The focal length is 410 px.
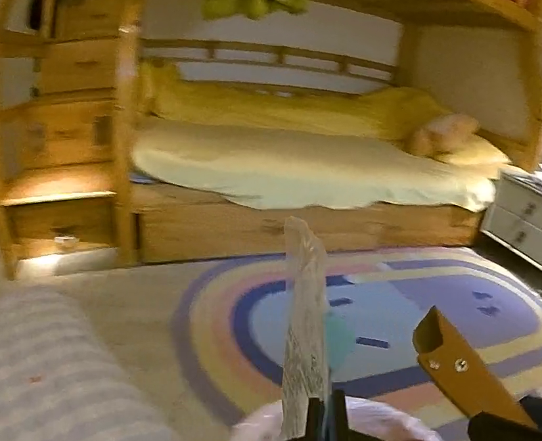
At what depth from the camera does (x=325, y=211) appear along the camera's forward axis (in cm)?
147.2

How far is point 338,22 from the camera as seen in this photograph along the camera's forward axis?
263.6 centimetres

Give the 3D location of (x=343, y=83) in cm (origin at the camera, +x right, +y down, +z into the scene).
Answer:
(49.4, -101.4, 281.2)

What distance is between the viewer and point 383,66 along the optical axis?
112.08 inches

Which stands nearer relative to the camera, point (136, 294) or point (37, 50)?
point (136, 294)

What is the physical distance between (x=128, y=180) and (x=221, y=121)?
3.299 feet

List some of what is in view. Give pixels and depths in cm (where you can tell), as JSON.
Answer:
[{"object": "wooden bunk bed", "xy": [312, 145]}, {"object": "nightstand", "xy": [534, 216], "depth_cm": 144.4}, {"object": "pink bag", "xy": [409, 440], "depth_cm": 44.4}, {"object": "checked cloth", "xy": [48, 420], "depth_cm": 24.9}, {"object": "rainbow rug", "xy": [390, 316], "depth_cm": 117.7}, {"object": "clear dried-mango snack bag", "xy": [305, 328]}]

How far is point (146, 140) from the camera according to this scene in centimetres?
131.3

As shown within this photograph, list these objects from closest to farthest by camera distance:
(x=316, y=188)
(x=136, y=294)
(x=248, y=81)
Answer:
(x=136, y=294)
(x=316, y=188)
(x=248, y=81)

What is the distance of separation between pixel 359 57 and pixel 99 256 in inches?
89.80

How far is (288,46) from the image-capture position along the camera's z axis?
2610 millimetres

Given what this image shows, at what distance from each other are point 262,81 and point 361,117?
70.8 centimetres

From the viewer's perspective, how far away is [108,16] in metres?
1.87

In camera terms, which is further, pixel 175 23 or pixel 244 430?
pixel 175 23

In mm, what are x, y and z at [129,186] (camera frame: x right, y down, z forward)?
(-451, -124, 1240)

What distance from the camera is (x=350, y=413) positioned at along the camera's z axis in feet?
1.60

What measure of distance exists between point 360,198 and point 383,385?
0.77 meters

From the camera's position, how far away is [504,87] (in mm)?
1985
